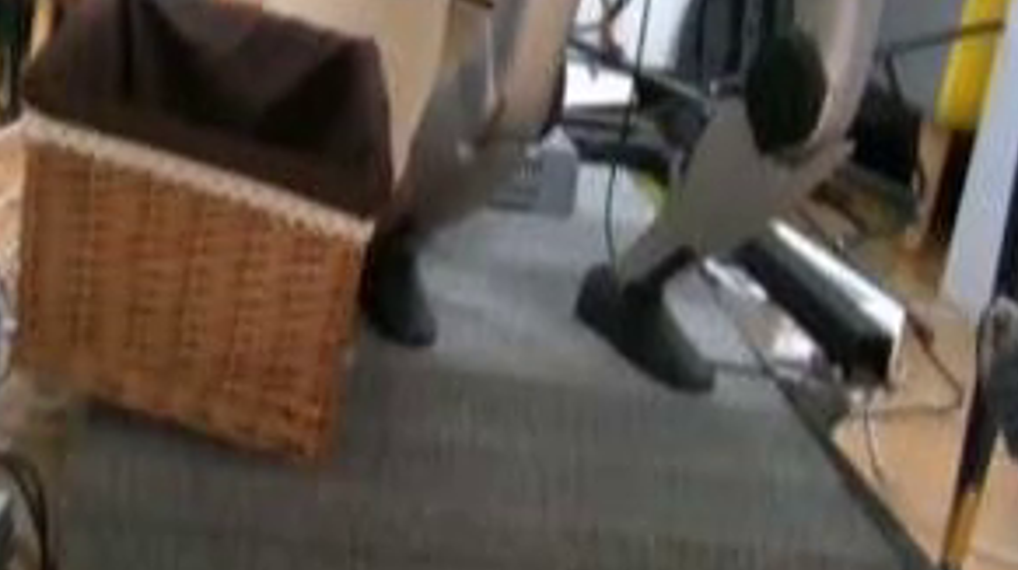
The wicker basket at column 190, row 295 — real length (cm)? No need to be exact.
Roughly 29 cm at its longest.
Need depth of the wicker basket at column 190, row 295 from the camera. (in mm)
Depth: 989 mm.
